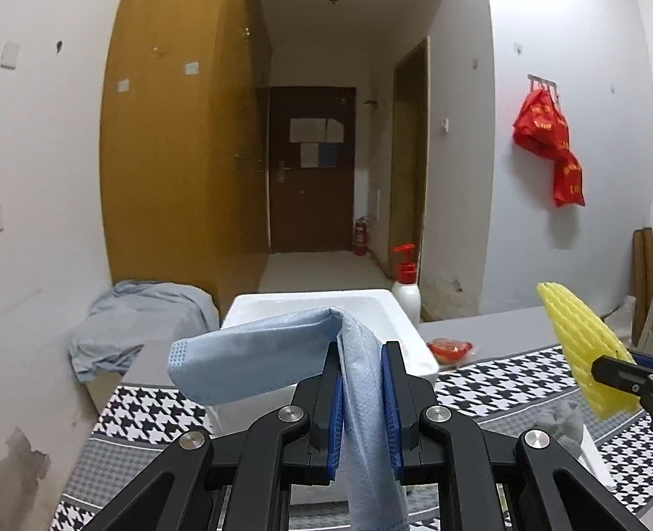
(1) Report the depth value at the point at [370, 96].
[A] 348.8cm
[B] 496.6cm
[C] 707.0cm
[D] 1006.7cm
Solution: [A]
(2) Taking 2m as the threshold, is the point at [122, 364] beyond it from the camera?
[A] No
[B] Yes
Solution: [A]
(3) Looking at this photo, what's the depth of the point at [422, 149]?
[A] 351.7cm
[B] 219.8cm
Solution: [B]
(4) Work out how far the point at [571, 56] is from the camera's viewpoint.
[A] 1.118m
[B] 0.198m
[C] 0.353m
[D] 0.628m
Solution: [A]
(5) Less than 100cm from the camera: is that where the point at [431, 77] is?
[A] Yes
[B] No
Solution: [B]
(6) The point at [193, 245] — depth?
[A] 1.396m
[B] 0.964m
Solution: [A]
